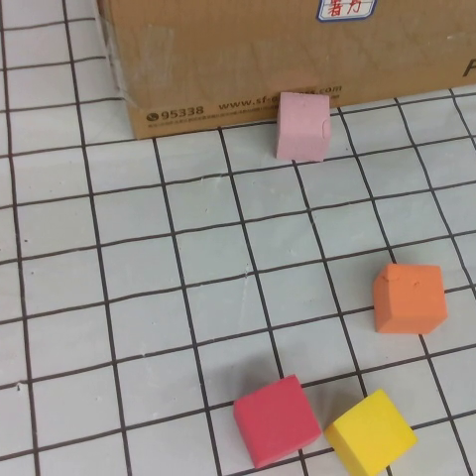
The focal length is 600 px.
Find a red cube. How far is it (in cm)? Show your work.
Pixel: (277, 418)
Opposite edges: (242, 437), (309, 405)
Size in the image = sqrt((309 - 242)^2 + (437 - 405)^2) = 74 px
Real size: about 4.1 cm
Distance from the camera = focal length * real size / size in the image = 600 * 4.1 / 74 = 33.2 cm
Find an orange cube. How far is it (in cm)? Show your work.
Pixel: (411, 297)
Opposite edges: (373, 298), (445, 298)
Size in the image = 445 - 373 = 72 px
Real size: about 4.8 cm
Distance from the camera = focal length * real size / size in the image = 600 * 4.8 / 72 = 40.0 cm
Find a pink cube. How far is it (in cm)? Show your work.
Pixel: (303, 124)
Opposite edges: (302, 162), (305, 93)
Size in the image = sqrt((305 - 302)^2 + (162 - 93)^2) = 69 px
Real size: about 5.0 cm
Distance from the camera = focal length * real size / size in the image = 600 * 5.0 / 69 = 43.5 cm
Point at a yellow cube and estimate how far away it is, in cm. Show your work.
Pixel: (371, 433)
Opposite edges: (340, 458), (401, 415)
Size in the image = sqrt((401 - 340)^2 + (458 - 415)^2) = 75 px
Real size: about 4.4 cm
Distance from the camera = focal length * real size / size in the image = 600 * 4.4 / 75 = 35.2 cm
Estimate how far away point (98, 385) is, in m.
0.361
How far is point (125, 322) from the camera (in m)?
0.379
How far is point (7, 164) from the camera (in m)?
0.419
